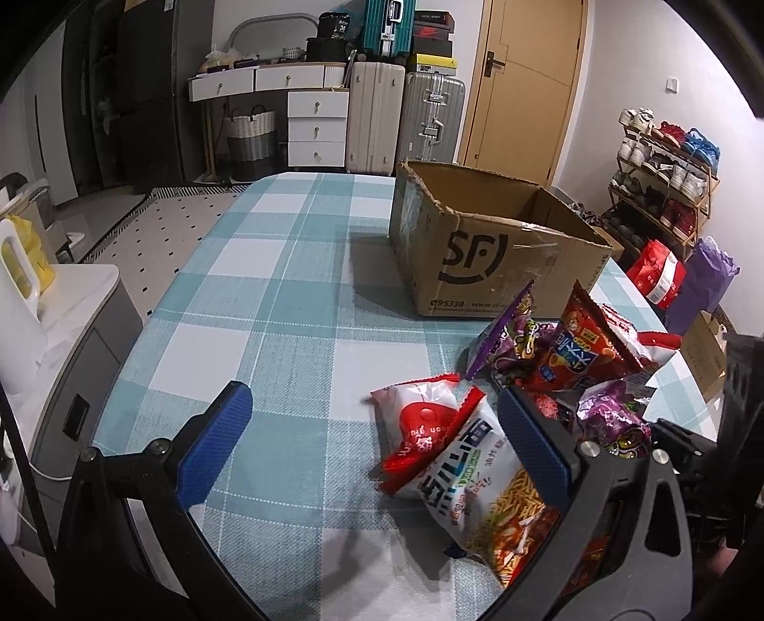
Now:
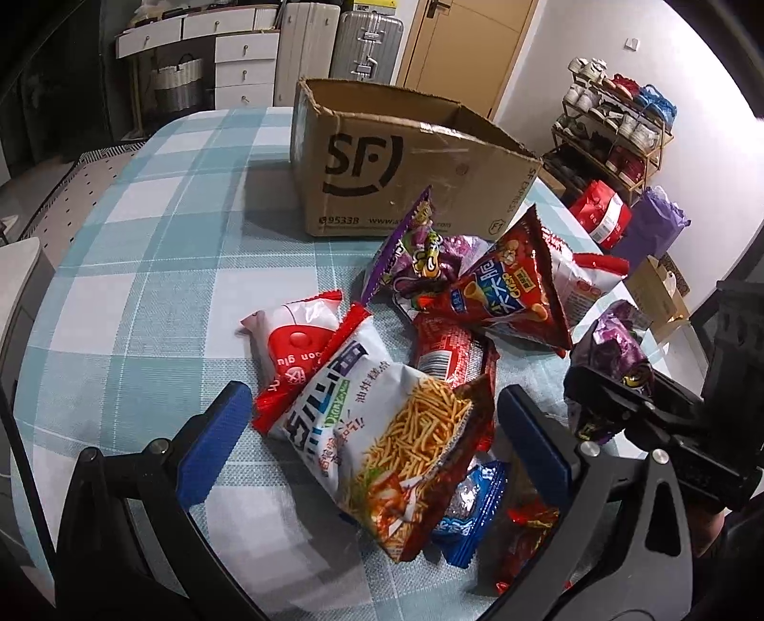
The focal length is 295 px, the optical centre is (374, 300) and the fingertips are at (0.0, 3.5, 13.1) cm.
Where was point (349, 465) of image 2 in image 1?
[478, 513]
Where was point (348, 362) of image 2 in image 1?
[477, 436]
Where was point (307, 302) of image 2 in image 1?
[432, 383]
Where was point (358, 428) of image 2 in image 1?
[486, 485]
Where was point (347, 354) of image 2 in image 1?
[475, 429]
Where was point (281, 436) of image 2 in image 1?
[413, 496]
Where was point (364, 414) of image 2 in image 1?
[490, 474]
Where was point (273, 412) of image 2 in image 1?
[403, 473]
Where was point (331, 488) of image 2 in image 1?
[457, 533]
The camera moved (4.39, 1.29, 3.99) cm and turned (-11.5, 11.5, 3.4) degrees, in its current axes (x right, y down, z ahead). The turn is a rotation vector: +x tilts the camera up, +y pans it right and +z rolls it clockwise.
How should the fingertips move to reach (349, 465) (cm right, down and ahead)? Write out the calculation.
In image 1: (478, 513)
Lens distortion: too large to triangulate
Depth by eye ≈ 11.1 cm
Right of the camera ≈ -1.1 cm
Down from the camera ≈ 7.0 cm
From the fingertips = (right, down, depth) - fingertips = (-1.1, 7.0, 11.1) - (0.0, 3.5, 13.1) = (-1.1, 3.5, -2.0) cm
Would the fingertips close on that exact spot? no
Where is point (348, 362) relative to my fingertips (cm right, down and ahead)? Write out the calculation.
In image 1: (477, 436)
Lens distortion: too large to triangulate
Depth by eye ≈ 13.3 cm
Right of the camera = (x - centre x) · depth / focal length = (348 - 374) · 13.3 / 295 = -1.2 cm
Down from the camera = (y - centre y) · depth / focal length = (362 - 300) · 13.3 / 295 = 2.8 cm
From the fingertips = (right, down, depth) - fingertips = (-1.2, 2.8, 13.3) - (0.0, 3.5, 13.1) = (-1.2, -0.7, 0.2) cm
Would the fingertips close on that exact spot? yes
